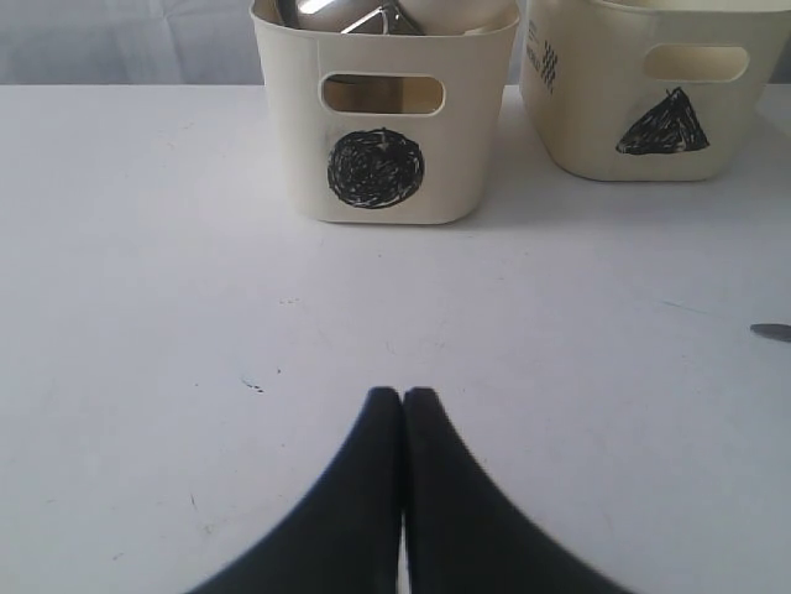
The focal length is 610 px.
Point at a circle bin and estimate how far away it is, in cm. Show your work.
Location: (383, 186)
Edge pixels: (269, 111), (497, 114)
Size in the image = √((497 - 269)² + (114 - 111)²) = 228 px
Physical size ≈ 15.1 cm
Depth = focal length · physical size / size in the image = 610 · 15.1 / 228 = 40.4 cm
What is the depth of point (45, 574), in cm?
24.3
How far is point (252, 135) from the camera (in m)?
0.586
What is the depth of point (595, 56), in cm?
44.5
